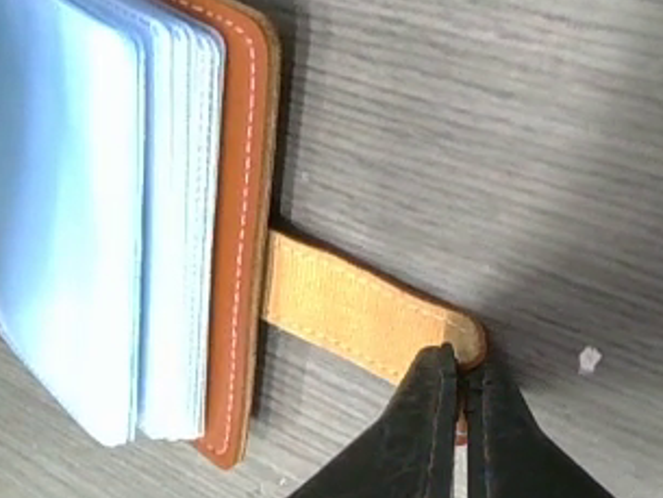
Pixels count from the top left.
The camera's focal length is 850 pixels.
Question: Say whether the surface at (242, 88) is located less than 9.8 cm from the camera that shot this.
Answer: Nope

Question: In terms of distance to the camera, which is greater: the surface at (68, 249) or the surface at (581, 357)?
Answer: The surface at (68, 249)

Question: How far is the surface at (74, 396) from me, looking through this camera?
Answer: 18.7 cm

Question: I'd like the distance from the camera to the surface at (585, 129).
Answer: 12.1 cm

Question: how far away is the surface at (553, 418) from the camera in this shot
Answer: 14.5 cm

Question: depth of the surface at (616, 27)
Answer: 11.3 cm

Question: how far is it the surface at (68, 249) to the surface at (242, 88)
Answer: 4.9 cm

